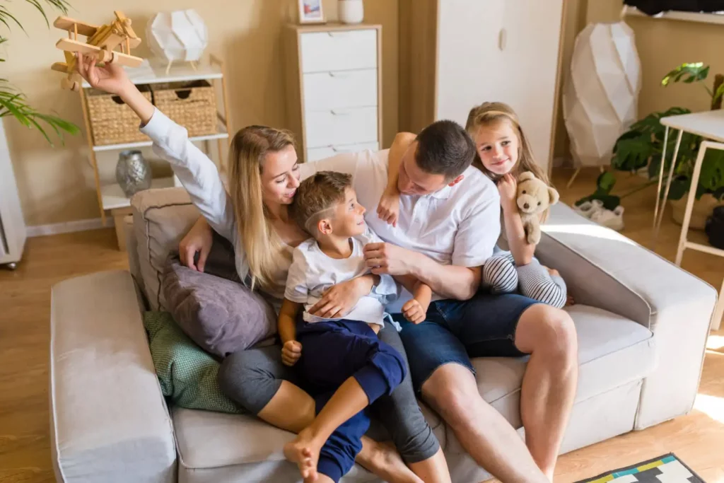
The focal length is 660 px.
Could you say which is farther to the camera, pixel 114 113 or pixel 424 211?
pixel 114 113

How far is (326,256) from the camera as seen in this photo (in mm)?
1636

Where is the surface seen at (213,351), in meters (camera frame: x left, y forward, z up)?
(0.34, 1.52, -0.25)

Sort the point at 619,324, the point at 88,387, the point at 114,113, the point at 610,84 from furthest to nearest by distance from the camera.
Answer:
1. the point at 610,84
2. the point at 114,113
3. the point at 619,324
4. the point at 88,387

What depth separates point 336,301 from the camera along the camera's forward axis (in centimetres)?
156

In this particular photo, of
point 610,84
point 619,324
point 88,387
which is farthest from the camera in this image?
point 610,84

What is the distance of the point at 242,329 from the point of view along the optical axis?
153cm

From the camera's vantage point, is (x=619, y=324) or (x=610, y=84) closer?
(x=619, y=324)

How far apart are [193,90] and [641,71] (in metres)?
2.56

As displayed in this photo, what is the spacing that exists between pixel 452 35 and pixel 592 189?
1.27 m

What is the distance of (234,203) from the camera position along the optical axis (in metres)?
1.67

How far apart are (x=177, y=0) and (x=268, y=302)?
2.12 meters

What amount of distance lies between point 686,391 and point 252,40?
259 centimetres

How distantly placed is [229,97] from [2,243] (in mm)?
1305

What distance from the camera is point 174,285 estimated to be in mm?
1579

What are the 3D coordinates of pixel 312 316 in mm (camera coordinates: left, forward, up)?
(120, 1575, -180)

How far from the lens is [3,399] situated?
2092 mm

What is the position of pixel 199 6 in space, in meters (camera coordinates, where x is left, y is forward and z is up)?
(0.80, 3.25, 1.16)

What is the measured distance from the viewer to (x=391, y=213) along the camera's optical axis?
1690mm

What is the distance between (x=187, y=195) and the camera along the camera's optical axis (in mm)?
1858

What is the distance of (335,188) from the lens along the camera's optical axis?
163cm

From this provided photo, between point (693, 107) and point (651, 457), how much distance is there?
7.82 ft

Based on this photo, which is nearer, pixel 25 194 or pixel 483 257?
pixel 483 257
